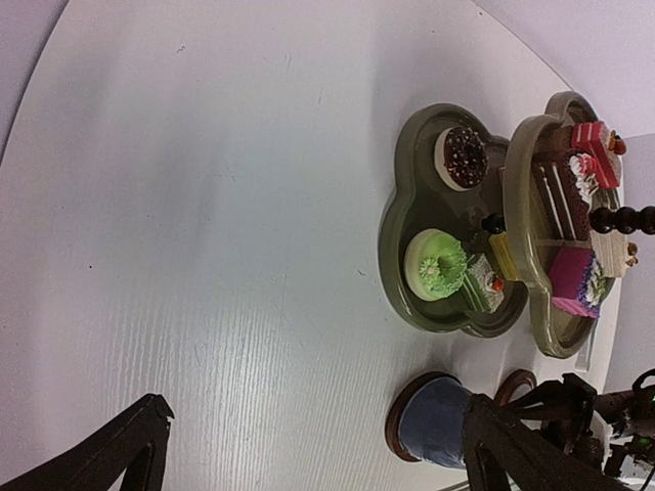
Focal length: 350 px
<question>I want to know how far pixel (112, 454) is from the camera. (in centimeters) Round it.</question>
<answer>6</answer>
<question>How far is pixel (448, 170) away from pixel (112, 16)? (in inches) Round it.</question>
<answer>14</answer>
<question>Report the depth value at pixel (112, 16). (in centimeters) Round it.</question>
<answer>22</answer>
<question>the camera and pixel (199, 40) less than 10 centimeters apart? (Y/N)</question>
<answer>N</answer>
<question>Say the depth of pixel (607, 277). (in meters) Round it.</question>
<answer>0.27</answer>
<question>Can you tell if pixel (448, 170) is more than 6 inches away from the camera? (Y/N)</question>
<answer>Y</answer>
